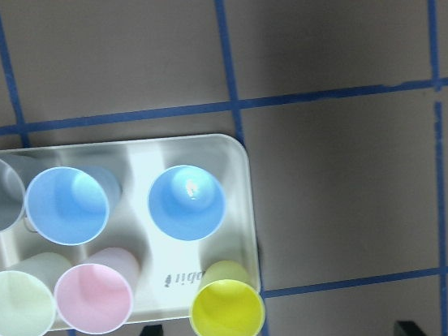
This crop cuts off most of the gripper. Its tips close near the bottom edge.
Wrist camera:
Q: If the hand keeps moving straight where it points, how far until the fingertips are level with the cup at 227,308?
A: The cup at 227,308 is 26.4 cm ahead.
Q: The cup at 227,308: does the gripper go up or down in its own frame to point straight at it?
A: It's down in the gripper's frame.
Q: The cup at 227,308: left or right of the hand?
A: The cup at 227,308? left.
